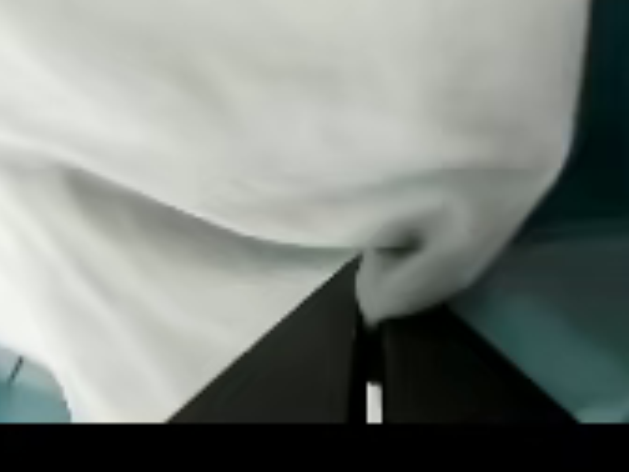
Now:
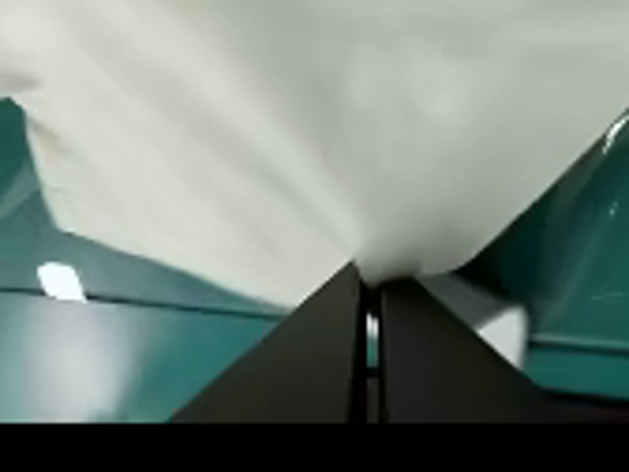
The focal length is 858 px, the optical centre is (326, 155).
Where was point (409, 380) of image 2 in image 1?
on the gripper
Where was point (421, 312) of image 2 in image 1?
on the gripper
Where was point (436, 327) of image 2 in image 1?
on the gripper
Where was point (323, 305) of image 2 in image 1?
on the gripper
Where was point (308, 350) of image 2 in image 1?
on the gripper
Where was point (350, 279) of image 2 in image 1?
on the gripper
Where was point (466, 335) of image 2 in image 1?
on the gripper
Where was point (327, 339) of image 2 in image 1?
on the gripper
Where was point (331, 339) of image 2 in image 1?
on the gripper
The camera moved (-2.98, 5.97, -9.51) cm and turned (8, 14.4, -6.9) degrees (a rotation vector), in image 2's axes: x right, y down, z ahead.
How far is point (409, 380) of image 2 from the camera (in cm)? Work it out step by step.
Same point in image 1: it moves with the camera, so can't triangulate
Depth ≈ 11.6 cm
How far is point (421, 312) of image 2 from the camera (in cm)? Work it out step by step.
Same point in image 1: it moves with the camera, so can't triangulate
Depth ≈ 13.7 cm
